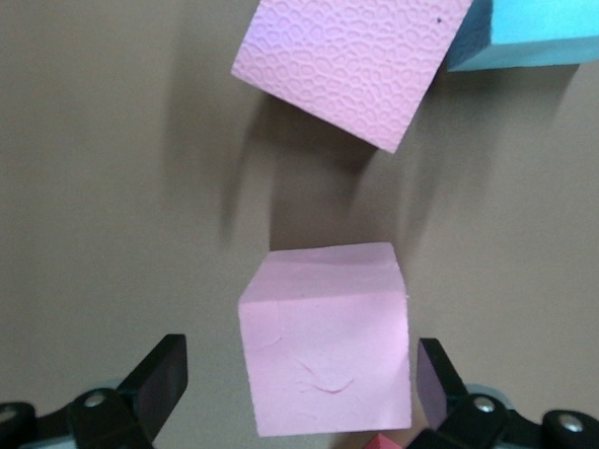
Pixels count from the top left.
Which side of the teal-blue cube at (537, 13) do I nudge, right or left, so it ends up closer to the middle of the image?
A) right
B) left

A

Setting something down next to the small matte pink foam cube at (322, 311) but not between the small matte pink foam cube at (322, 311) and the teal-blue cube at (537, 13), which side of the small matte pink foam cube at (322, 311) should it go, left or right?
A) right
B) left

B

